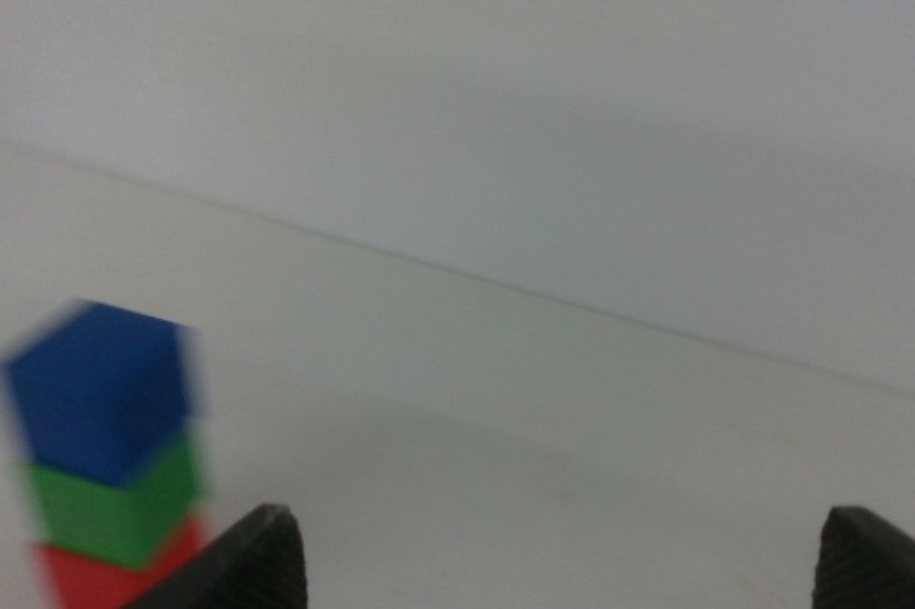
The approach depth from the fingertips to the blue cube at [96, 377] is about 20.3 centimetres.
The separation between the fingertips and the green cube at [113, 523] measures 30.1 centimetres.
To line up with the blue cube at [96, 377], the gripper must shift left.
